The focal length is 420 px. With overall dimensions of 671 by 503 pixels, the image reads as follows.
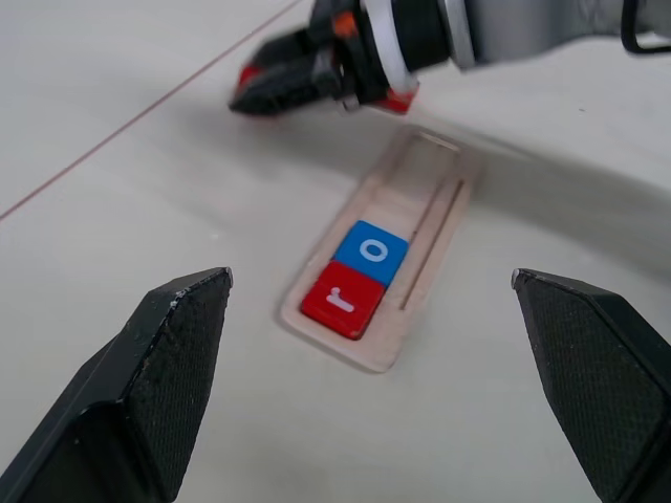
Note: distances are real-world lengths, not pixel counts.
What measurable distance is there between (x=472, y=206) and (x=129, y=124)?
0.672 feet

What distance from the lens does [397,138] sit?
26.3cm

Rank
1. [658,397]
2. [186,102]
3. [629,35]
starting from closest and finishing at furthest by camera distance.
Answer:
1. [658,397]
2. [629,35]
3. [186,102]

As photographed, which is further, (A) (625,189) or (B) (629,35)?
(A) (625,189)

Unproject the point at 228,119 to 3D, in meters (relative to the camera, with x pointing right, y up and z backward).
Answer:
(-0.065, 0.081, -0.248)

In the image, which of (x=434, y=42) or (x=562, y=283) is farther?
(x=434, y=42)

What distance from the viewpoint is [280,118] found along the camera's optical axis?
25.5cm

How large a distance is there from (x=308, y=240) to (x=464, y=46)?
0.398 feet

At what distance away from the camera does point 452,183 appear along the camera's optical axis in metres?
0.245

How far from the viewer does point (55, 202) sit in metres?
0.203

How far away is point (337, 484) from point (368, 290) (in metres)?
0.084

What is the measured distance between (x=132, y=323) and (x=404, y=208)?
183 millimetres

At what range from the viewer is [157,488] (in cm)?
6.5

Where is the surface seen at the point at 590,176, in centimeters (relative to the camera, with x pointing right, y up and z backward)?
(16.4, 5.0, -26.3)

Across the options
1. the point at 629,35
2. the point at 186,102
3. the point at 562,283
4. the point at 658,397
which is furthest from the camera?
the point at 186,102

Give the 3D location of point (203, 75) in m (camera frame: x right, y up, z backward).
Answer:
(-0.086, 0.116, -0.267)

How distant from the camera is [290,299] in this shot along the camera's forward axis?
0.190 meters

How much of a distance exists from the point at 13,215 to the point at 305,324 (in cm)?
15.1

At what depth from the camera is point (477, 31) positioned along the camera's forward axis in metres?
0.192

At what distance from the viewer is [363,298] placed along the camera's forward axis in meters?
0.194

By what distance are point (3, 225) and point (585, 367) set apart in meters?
0.236

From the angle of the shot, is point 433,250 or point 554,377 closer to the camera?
point 554,377

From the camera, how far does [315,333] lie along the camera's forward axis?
0.182m
